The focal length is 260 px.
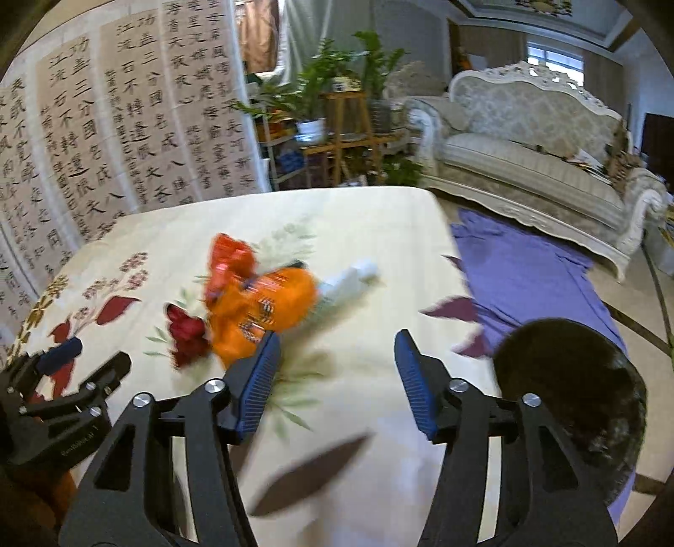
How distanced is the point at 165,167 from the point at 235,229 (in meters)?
0.843

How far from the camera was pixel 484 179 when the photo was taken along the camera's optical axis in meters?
1.343

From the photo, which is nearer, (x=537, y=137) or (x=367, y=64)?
(x=367, y=64)

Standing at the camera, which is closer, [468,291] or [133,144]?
[468,291]

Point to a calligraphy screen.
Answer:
(127,126)

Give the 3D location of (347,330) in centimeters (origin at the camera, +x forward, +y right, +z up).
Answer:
(19.8, 0.7, -4.6)

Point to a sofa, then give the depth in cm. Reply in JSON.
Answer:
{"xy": [527, 139], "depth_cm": 136.8}

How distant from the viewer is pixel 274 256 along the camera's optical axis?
287 mm

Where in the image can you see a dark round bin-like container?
(573,399)

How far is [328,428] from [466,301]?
0.151 m

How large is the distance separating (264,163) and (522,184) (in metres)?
1.418

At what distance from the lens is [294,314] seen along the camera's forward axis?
0.573 feet

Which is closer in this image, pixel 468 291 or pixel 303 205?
pixel 468 291

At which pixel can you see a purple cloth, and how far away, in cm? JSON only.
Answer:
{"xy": [527, 273], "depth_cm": 104.3}

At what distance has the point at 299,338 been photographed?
0.198 meters

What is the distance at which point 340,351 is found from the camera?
0.184 metres

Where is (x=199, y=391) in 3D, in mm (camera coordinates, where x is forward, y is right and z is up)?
(69, -44, -39)

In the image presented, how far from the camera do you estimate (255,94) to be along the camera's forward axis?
3.634 feet

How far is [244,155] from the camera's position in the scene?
3.600 feet

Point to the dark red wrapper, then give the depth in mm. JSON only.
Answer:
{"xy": [188, 332], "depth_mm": 172}

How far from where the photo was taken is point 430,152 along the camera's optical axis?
150.5 cm

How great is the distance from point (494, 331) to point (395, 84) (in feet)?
9.787

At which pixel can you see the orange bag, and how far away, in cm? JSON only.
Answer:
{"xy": [270, 307], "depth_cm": 17.5}
